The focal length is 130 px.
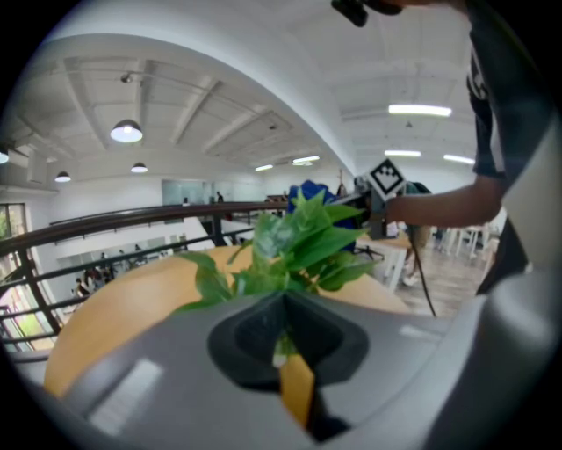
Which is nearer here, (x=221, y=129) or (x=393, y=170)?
(x=393, y=170)

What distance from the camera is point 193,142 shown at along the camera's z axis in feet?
14.561

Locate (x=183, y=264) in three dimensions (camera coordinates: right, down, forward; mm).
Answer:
(-451, 184, 510)

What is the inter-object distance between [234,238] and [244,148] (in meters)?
3.924

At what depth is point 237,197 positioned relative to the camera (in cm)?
704.0

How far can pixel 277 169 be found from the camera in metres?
6.960

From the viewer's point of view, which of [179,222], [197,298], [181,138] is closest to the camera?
[197,298]

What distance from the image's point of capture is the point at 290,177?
22.034 ft

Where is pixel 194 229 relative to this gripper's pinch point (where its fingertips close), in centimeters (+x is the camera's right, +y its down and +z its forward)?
(-295.7, 11.0, 384.8)

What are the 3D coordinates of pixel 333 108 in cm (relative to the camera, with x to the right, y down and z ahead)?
(119.1, -272.6, 237.3)

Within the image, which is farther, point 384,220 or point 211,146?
point 211,146

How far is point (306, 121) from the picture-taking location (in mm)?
1553

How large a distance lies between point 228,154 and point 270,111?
3.564m

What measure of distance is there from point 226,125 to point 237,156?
2483mm

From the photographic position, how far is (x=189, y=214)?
72.9 cm

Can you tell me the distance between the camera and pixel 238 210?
39.95 inches

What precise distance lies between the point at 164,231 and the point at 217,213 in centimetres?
601.9

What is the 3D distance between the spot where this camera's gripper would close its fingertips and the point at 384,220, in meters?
0.223

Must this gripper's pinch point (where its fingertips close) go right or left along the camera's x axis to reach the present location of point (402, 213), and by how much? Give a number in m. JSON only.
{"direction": "right", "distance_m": 0.235}

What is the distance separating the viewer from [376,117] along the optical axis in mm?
2517

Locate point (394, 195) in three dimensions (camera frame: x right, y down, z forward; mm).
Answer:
(207, -54, 197)

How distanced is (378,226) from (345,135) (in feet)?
14.570

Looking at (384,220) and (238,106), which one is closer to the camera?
(384,220)

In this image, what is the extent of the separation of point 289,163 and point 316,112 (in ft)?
14.931

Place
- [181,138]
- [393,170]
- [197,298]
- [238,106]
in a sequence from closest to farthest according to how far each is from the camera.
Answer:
[393,170], [197,298], [238,106], [181,138]

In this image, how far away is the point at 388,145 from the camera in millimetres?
3775

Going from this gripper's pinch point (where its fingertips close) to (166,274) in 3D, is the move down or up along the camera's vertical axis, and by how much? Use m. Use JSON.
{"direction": "down", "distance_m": 0.149}
